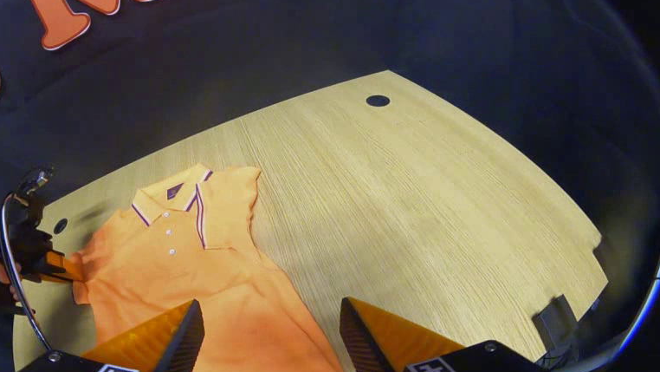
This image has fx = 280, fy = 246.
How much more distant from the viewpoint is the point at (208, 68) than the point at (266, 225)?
0.09 m
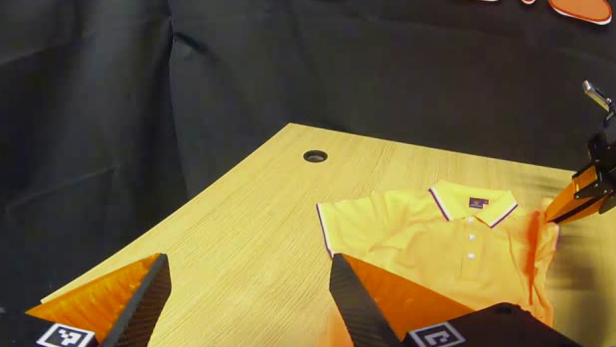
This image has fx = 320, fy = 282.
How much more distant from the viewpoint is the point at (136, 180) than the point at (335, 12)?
0.19 m
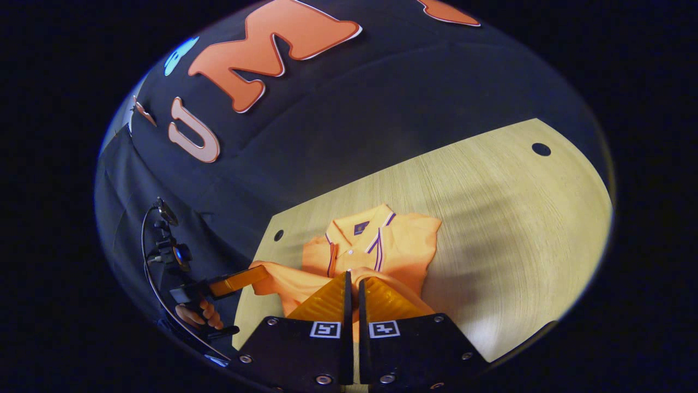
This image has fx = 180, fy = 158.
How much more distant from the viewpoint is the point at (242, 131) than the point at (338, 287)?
0.24 m
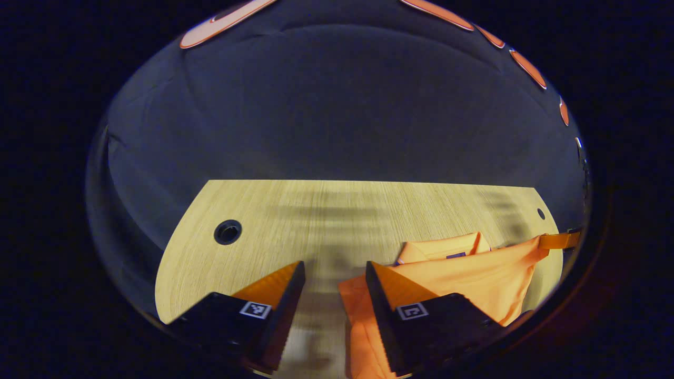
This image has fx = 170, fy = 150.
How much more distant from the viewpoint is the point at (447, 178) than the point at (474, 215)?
0.05 m
